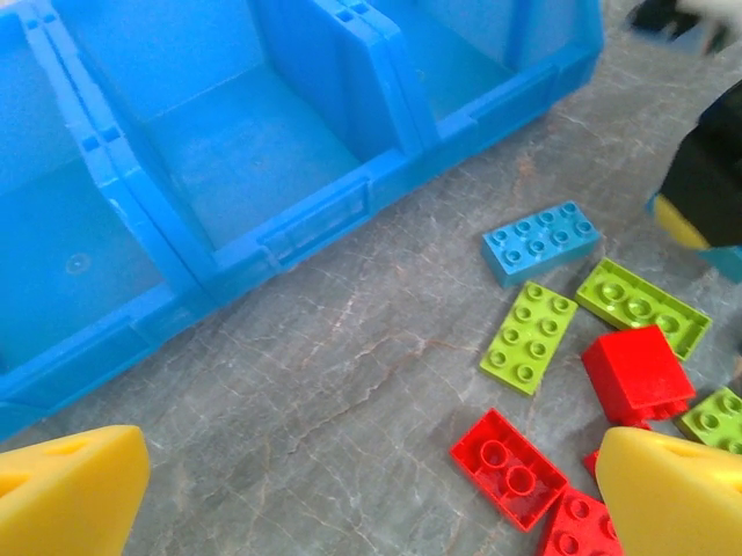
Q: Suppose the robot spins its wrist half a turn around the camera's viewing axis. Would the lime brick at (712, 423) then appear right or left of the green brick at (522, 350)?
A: Left.
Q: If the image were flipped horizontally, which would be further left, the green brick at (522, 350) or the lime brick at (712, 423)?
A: The lime brick.
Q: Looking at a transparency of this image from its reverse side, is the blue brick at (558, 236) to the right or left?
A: Left.
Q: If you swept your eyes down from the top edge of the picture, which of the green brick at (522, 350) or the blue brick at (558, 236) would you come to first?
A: The blue brick.
